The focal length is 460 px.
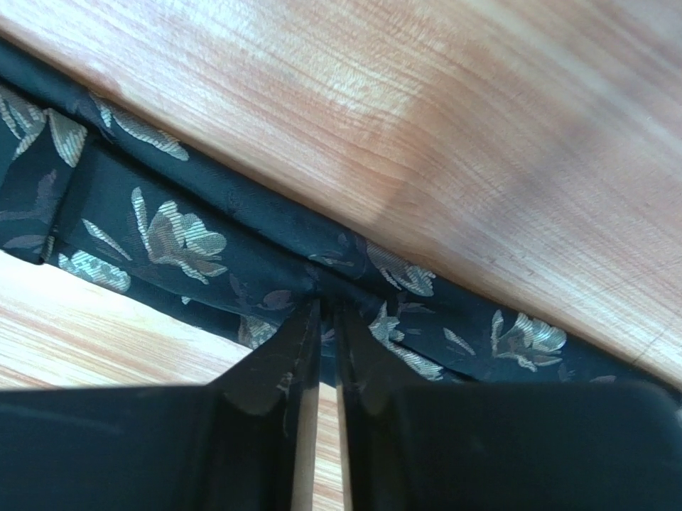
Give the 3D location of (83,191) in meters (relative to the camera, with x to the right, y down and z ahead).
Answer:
(-0.071, -0.018, 0.123)

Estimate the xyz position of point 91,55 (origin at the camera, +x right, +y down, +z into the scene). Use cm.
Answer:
(-6.0, -4.8, 10.8)

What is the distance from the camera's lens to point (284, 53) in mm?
101

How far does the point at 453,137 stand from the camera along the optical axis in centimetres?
10.9

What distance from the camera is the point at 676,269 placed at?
12.6 centimetres

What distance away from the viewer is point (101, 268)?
139 mm

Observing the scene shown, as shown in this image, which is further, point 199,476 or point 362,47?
point 362,47

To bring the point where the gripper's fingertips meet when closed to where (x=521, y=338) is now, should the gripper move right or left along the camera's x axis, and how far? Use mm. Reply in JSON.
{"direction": "right", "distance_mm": 63}

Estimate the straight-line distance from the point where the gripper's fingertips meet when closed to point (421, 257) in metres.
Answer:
0.04

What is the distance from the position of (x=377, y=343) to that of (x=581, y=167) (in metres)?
0.06

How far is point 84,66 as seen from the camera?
11.0cm

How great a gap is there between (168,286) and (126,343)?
0.252 feet

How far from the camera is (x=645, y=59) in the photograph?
9.2 centimetres

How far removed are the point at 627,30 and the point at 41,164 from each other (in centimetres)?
13.9

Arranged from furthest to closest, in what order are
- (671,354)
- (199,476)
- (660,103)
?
(671,354)
(660,103)
(199,476)

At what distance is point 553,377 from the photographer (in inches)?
6.22

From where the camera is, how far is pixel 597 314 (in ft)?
0.47

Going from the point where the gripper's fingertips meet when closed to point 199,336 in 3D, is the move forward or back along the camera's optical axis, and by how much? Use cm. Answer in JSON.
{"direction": "forward", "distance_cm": 3.5}

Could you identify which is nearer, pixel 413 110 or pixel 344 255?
pixel 413 110

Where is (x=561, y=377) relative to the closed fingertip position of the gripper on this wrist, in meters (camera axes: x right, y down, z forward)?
(0.080, 0.025, 0.008)

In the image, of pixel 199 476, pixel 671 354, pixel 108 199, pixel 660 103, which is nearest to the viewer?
pixel 199 476

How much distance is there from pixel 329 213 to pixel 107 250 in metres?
0.07

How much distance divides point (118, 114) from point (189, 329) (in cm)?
9.3

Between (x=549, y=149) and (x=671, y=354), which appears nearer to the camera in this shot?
(x=549, y=149)

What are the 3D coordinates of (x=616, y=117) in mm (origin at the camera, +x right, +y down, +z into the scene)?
(60, -30, 100)

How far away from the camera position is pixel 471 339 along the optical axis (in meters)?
0.15

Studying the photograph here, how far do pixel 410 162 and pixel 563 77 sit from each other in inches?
1.48
